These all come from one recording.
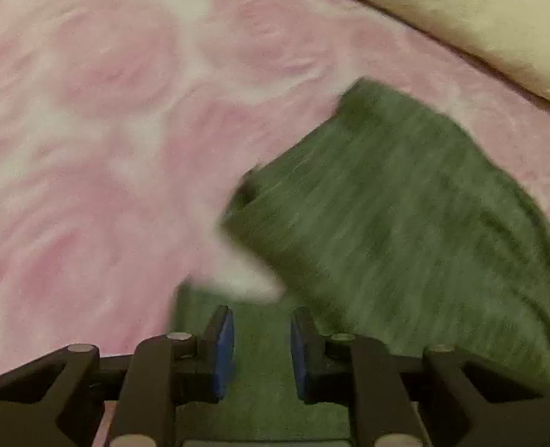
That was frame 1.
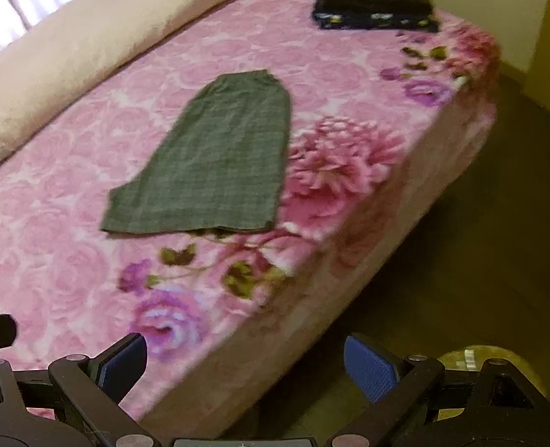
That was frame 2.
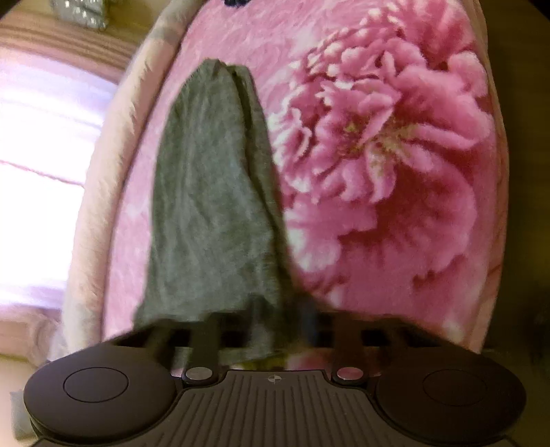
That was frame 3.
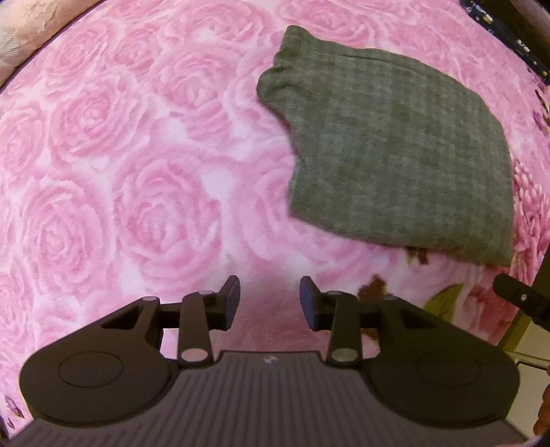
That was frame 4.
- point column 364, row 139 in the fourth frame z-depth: 20.0 cm.
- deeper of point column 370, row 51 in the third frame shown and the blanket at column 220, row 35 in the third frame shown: The blanket at column 220, row 35 in the third frame shown.
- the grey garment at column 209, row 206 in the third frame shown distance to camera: 21.1 cm.
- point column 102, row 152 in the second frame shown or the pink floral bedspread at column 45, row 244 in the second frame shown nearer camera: The pink floral bedspread at column 45, row 244 in the second frame shown.
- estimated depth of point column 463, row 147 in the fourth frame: 19.5 cm.
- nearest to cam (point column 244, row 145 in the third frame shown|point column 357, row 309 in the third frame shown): Point column 357, row 309 in the third frame shown.
